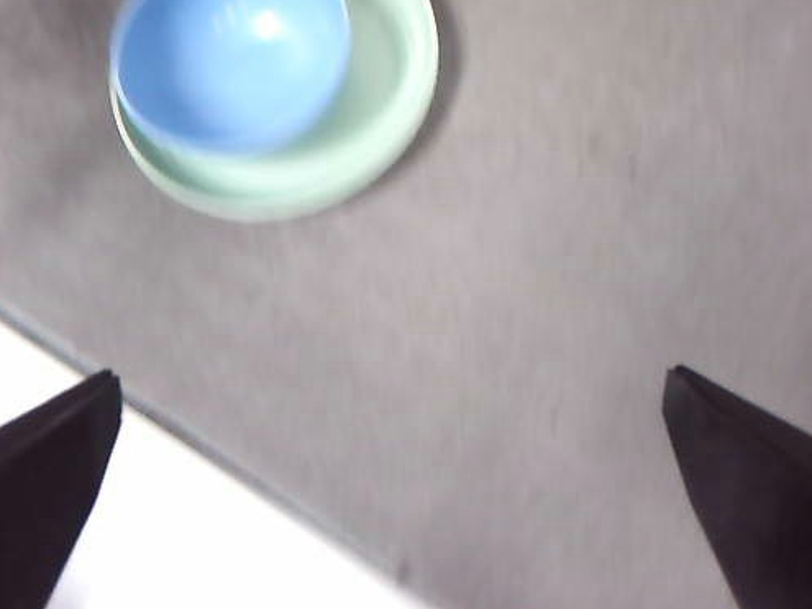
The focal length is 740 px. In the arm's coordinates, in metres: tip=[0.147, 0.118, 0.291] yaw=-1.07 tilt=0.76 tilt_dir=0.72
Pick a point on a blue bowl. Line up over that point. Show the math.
Blue bowl: pixel (232, 36)
Where the gripper would land: (496, 464)
Error right in the image ≈ -0.150 m
Error up in the image ≈ 0.249 m
Image right, in the arm's axes = (cos(yaw), sin(yaw)) = (cos(-1.07), sin(-1.07)) = (0.480, -0.877)
Image up, in the arm's axes = (-sin(yaw), cos(yaw)) = (0.877, 0.480)
Move = error right × image right + error up × image up = -0.150 × (0.480, -0.877) + 0.249 × (0.877, 0.480) = (0.146, 0.251) m
Goal = tip + move = (0.147, 0.118) + (0.146, 0.251) = (0.293, 0.369) m
Distance to move = √(0.146² + 0.251²) = 0.290 m
Lined up before moving (within 0.02 m)? 0.290 ≥ 0.02, so no
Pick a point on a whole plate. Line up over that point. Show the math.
Whole plate: pixel (369, 127)
Where the gripper would land: (496, 464)
Error right in the image ≈ -0.065 m
Error up in the image ≈ 0.189 m
Image right, in the arm's axes = (cos(yaw), sin(yaw)) = (cos(-1.07), sin(-1.07)) = (0.480, -0.877)
Image up, in the arm's axes = (-sin(yaw), cos(yaw)) = (0.877, 0.480)
Move = error right × image right + error up × image up = -0.065 × (0.480, -0.877) + 0.189 × (0.877, 0.480) = (0.135, 0.148) m
Goal = tip + move = (0.147, 0.118) + (0.135, 0.148) = (0.282, 0.266) m
Distance to move = √(0.135² + 0.148²) = 0.200 m
Lined up before moving (within 0.02 m)? 0.200 ≥ 0.02, so no
